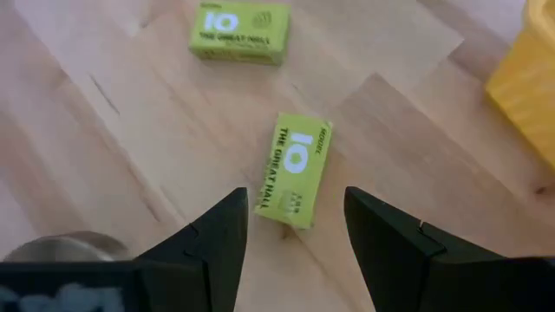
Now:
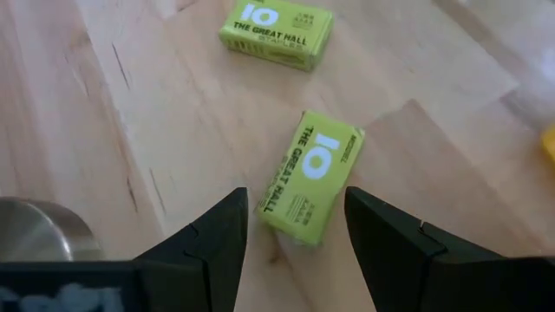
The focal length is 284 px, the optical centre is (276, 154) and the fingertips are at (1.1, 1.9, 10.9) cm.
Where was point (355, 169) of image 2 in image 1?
[335, 148]
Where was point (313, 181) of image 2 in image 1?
[296, 175]
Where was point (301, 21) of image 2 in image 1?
[260, 20]
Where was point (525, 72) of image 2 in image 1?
[468, 27]
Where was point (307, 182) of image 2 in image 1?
[291, 177]
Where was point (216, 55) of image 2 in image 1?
[190, 65]
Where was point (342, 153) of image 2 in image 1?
[316, 146]
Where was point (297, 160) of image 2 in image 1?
[280, 160]
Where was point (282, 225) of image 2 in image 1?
[277, 217]
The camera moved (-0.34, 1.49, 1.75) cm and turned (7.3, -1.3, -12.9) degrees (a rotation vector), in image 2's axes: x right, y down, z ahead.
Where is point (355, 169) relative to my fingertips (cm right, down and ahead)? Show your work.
In image 1: (335, 148)
Lens distortion: small
With the camera's turn undone = (335, 148) rotated by (-7.3, 1.3, 12.9) degrees = (338, 198)
Parallax in y = 198 - 169 = 29 px
Pixels from centre = 198 - 154 = 44 px
Depth = (focal length * move down - pixels from centre * move ahead) / parallax = (284 * 1.49 - 44 * 1.75) / 29 = (423.16 - 77) / 29 = 346.16 / 29 = 11.9 cm
Right of the camera = (x - centre x) * depth / focal length = (355 - 276) * 11.9 / 284 = 3.3 cm
Down from the camera = (y - centre y) * depth / focal length = (169 - 154) * 11.9 / 284 = 0.6 cm
Offset = (right, down, depth) - fingertips = (3.3, 0.6, 11.9) - (1.1, 1.9, 10.9) = (2.2, -1.3, 1.0) cm
Between the fingers? maybe
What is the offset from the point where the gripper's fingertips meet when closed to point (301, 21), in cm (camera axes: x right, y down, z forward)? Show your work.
In image 1: (260, 20)
Lens distortion: small
With the camera's turn undone = (260, 20) rotated by (-7.3, 1.3, 12.9) degrees = (292, 62)
Parallax in y = 62 - 21 = 41 px
Pixels from centre = 62 - 154 = -92 px
Depth = (focal length * move down - pixels from centre * move ahead) / parallax = (284 * 1.49 - (-92) * 1.75) / 41 = (423.16 - (-161)) / 41 = 584.16 / 41 = 14.2 cm
Right of the camera = (x - centre x) * depth / focal length = (301 - 276) * 14.2 / 284 = 1.2 cm
Down from the camera = (y - centre y) * depth / focal length = (21 - 154) * 14.2 / 284 = -6.6 cm
Offset = (right, down, depth) - fingertips = (1.2, -6.6, 14.2) - (1.1, 1.9, 10.9) = (0.1, -8.5, 3.3) cm
Between the fingers? no
